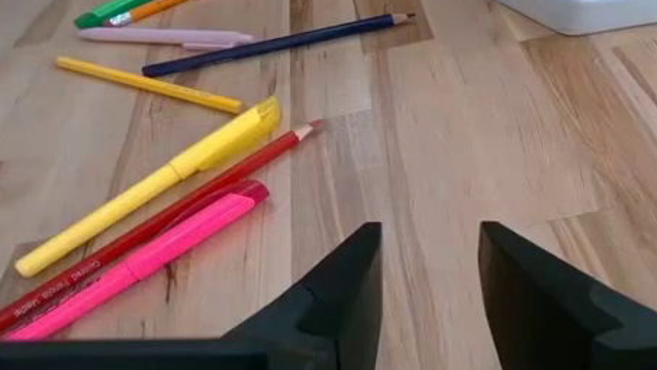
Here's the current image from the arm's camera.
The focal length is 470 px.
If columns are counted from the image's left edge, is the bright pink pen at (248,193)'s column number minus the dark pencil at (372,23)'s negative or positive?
negative
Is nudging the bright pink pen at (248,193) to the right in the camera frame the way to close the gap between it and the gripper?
yes
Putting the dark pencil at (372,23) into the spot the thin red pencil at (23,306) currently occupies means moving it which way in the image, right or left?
left
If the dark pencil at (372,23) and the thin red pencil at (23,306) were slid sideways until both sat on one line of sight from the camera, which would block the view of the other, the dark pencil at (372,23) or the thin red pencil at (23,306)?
the thin red pencil
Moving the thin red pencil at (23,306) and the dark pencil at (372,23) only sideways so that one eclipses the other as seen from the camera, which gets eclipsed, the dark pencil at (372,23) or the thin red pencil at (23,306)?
the dark pencil
